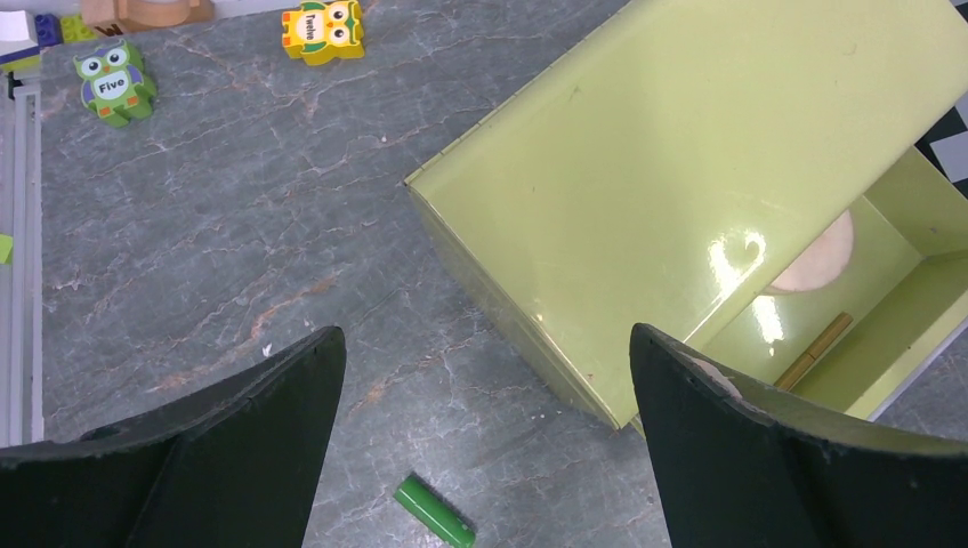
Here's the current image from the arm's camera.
Question: how much to nudge the hand left or right for the yellow owl toy
(A) 14.9 cm to the left (B) 14.9 cm to the right
Answer: A

Question: find the forward offset of the yellow owl toy from the fingertips along the gripper's pointing direction
(A) 61.2 cm (B) 37.2 cm
Answer: B

